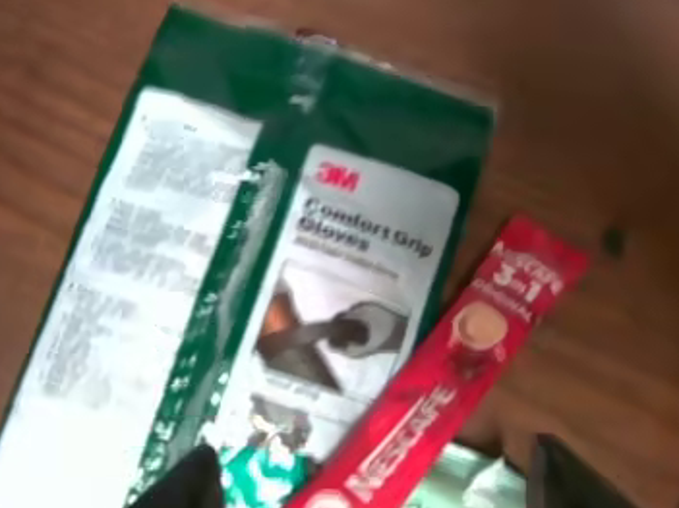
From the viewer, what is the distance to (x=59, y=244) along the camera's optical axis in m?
0.238

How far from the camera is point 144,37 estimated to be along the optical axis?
254 millimetres

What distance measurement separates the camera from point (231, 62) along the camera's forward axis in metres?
0.249

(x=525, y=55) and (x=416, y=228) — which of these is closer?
(x=416, y=228)

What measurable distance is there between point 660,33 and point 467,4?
85 millimetres

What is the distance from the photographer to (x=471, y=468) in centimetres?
22.0

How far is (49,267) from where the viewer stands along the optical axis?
23.6 cm

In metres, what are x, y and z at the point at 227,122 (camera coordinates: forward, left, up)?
(0.238, 0.042, 0.049)

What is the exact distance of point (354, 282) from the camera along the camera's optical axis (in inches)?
8.83

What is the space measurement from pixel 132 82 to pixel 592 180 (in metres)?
0.188

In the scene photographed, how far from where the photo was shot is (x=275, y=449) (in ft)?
0.695

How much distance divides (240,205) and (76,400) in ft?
0.287

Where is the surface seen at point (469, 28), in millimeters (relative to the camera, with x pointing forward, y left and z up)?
(261, -54, 94)

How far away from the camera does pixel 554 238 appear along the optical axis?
0.245 meters

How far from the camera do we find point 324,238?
0.742ft

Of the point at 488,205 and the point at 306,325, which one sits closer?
the point at 306,325

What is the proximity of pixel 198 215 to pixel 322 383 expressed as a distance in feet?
0.245

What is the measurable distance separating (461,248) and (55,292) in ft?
0.498

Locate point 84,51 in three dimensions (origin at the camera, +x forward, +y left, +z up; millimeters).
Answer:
(252, 100, 80)

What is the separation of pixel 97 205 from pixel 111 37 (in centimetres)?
7.1
